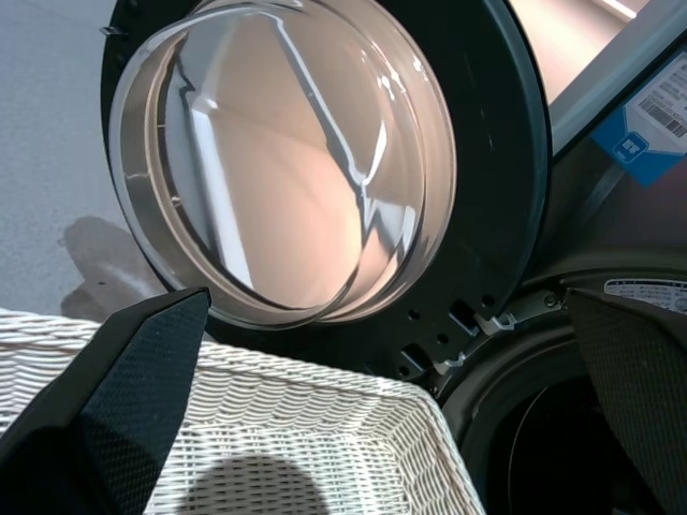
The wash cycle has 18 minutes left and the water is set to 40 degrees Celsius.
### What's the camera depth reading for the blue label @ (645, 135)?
27.6 cm.

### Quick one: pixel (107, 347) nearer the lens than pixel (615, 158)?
Yep.

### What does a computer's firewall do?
Filters network traffic

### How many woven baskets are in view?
One

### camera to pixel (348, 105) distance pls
28.4 cm.

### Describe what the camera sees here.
A front-loading laundry machine stands with its round, glass-centred door open, showing part of a dark drum opening. A white woven basket sits below the door, and two dark gripper fingers reach in from the lower corners. Bright light casts shadows on the grey surface at the left and inside the basket.

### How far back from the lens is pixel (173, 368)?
9.0 cm.

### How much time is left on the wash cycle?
18 minutes

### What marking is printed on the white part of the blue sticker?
It has a black barcode printed on it.

